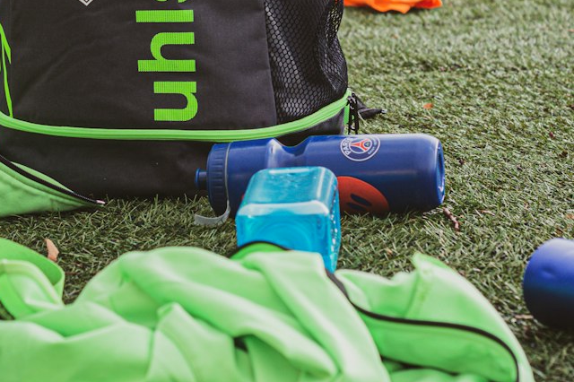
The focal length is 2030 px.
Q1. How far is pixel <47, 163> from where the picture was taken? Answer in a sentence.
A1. Relative to the camera, pixel <47, 163> sits at a depth of 1.76 m.

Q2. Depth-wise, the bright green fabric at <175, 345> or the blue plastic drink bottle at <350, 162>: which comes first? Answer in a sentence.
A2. Of the bright green fabric at <175, 345> and the blue plastic drink bottle at <350, 162>, the lower depth value goes to the bright green fabric.

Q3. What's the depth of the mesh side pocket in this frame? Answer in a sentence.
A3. The range from the camera to the mesh side pocket is 1.78 m.

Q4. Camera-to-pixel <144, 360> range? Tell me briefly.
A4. The distance from the camera to pixel <144, 360> is 1.38 m.

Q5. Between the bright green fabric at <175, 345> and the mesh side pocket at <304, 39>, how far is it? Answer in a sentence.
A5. The mesh side pocket at <304, 39> and the bright green fabric at <175, 345> are 0.46 m apart.

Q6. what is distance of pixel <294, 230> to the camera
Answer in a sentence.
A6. The estimated depth of pixel <294, 230> from the camera is 1.50 m.

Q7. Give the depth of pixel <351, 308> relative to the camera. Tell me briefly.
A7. The z-distance from the camera to pixel <351, 308> is 1.40 m.

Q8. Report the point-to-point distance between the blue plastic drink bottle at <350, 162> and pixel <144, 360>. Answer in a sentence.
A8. The distance from the blue plastic drink bottle at <350, 162> to pixel <144, 360> is 0.37 m.

